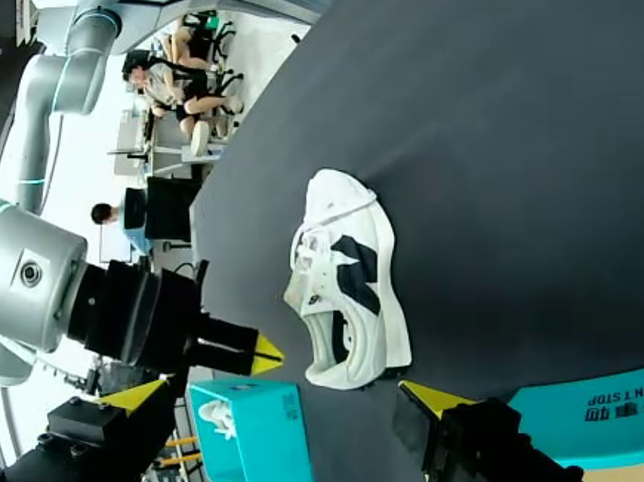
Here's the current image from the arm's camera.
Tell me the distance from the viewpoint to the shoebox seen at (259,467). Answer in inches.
19.2
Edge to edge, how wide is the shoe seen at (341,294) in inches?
4.9
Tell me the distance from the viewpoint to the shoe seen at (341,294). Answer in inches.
13.2
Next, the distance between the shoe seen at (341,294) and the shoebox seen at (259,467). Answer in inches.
15.1
